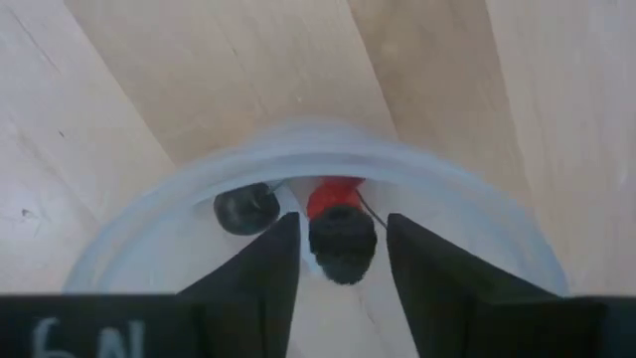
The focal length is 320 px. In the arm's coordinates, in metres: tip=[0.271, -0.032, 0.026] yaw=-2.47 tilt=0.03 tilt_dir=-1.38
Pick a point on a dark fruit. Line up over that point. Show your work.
Dark fruit: pixel (341, 244)
Going straight down, the gripper lands at: (348, 233)
Error right in the image ~ -0.003 m
Error up in the image ~ -0.002 m
Image right, in the arm's axes = (cos(yaw), sin(yaw)) = (cos(-2.47), sin(-2.47)) = (-0.783, -0.622)
Image up, in the arm's axes = (-sin(yaw), cos(yaw)) = (0.622, -0.783)
Move = error right * image right + error up * image up = -0.003 * (-0.783, -0.622) + (-0.002) * (0.622, -0.783) = (0.001, 0.003) m
Goal = tip + move = (0.271, -0.032) + (0.001, 0.003) = (0.272, -0.029) m
Distance to move = sqrt(0.001**2 + 0.003**2) = 0.003 m
Already lined up (within 0.02 m)? 0.003 < 0.02, so yes
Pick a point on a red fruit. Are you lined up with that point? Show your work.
Red fruit: pixel (336, 195)
Going straight down, the gripper lands at: (348, 233)
Error right in the image ~ -0.003 m
Error up in the image ~ 0.005 m
Image right, in the arm's axes = (cos(yaw), sin(yaw)) = (cos(-2.47), sin(-2.47)) = (-0.783, -0.622)
Image up, in the arm's axes = (-sin(yaw), cos(yaw)) = (0.622, -0.783)
Move = error right * image right + error up * image up = -0.003 * (-0.783, -0.622) + 0.005 * (0.622, -0.783) = (0.005, -0.002) m
Goal = tip + move = (0.271, -0.032) + (0.005, -0.002) = (0.276, -0.034) m
Distance to move = sqrt(0.005**2 + (-0.002)**2) = 0.005 m
Lined up (within 0.02 m)? 0.005 < 0.02, so yes
